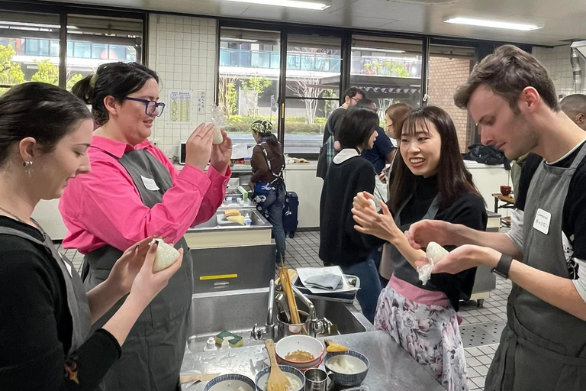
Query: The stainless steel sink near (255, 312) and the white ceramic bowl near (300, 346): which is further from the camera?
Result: Depth comparison of the stainless steel sink near (255, 312) and the white ceramic bowl near (300, 346): the farther is the stainless steel sink.
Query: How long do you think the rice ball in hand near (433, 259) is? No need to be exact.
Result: Judging from the image, the rice ball in hand near (433, 259) is about 11 centimetres long.
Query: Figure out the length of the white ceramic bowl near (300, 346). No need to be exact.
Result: The object referred to as the white ceramic bowl near (300, 346) is roughly 14 centimetres long.
